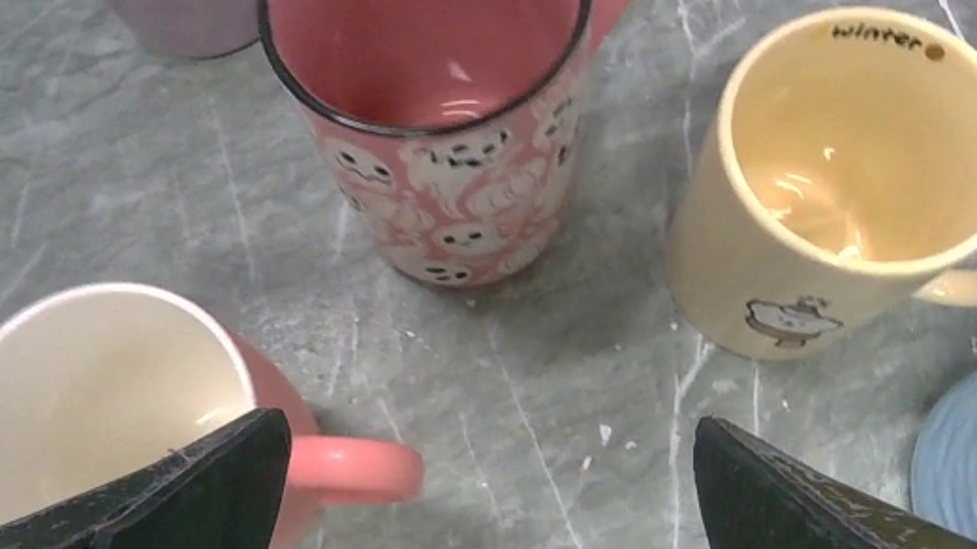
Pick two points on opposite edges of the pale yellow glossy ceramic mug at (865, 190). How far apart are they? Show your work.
Real size ≈ 8.4 cm
Edge pixels: (819, 11), (894, 303)
Apparent size = √((894 - 819)² + (303 - 11)²) = 301 px
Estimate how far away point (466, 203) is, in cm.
21.5
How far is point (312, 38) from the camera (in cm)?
21.0
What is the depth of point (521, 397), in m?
0.278
